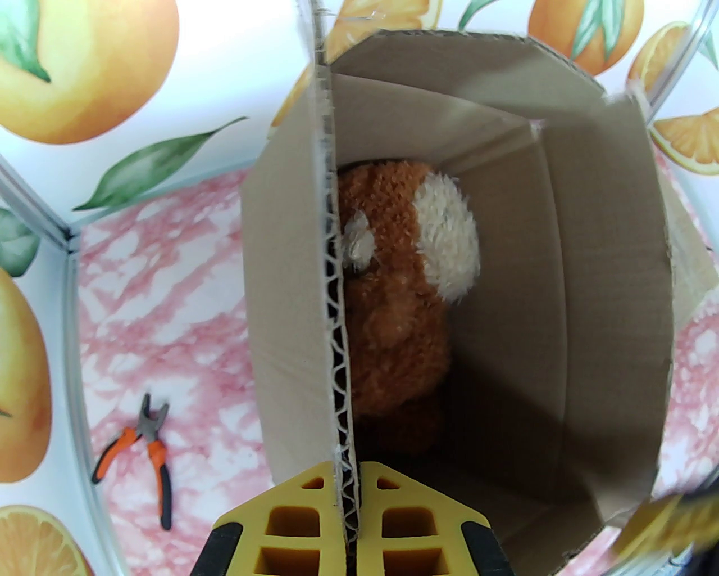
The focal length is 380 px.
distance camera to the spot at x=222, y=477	35.4 centimetres.
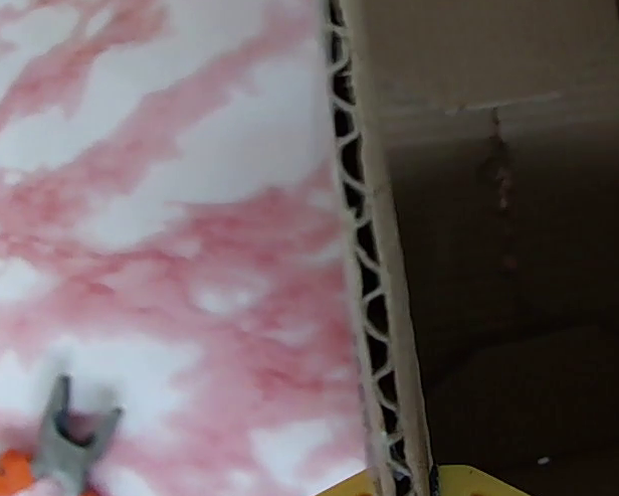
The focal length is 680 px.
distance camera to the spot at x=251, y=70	32.1 centimetres.
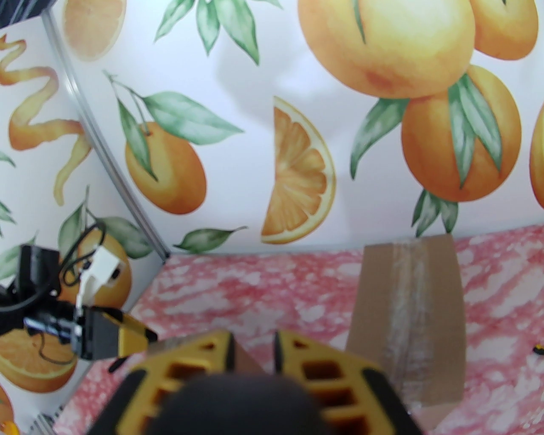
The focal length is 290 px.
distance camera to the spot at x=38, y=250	28.2 centimetres.
